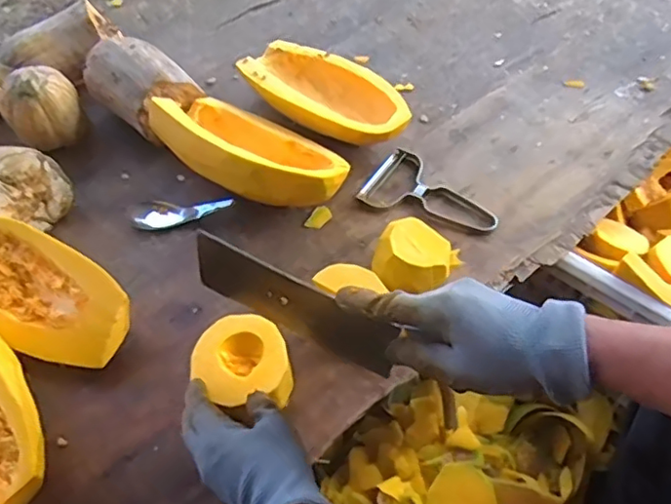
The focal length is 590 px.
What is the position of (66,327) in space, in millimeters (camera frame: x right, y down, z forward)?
(-251, 70, 558)

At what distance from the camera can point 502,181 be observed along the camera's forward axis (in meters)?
0.678

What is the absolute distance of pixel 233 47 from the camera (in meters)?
0.850

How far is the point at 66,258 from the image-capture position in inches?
22.42

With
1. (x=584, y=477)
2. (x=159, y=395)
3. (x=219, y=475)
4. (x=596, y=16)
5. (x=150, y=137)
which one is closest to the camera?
(x=219, y=475)

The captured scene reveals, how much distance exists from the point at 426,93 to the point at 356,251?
10.91 inches

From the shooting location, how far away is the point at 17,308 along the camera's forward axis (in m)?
0.574

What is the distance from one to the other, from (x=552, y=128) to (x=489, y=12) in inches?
10.59

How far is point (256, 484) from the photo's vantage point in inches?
16.25

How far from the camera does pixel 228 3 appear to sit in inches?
36.47

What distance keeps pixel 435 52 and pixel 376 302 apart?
55.1 cm

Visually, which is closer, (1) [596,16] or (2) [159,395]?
(2) [159,395]

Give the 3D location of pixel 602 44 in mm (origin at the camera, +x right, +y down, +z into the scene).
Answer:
(370, -288, 809)

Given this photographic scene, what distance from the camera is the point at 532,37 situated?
83.9 centimetres

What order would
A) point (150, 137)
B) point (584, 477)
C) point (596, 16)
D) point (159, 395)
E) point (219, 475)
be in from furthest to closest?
point (596, 16) → point (150, 137) → point (584, 477) → point (159, 395) → point (219, 475)

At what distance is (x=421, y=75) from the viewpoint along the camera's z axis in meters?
0.799

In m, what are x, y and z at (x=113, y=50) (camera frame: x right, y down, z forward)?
(-0.264, -0.240, 0.708)

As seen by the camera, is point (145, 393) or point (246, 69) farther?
point (246, 69)

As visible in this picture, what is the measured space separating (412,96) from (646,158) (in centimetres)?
29.5

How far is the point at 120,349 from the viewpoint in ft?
1.871

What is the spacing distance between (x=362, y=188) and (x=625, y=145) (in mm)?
324

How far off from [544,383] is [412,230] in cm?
26.3

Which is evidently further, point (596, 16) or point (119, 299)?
point (596, 16)
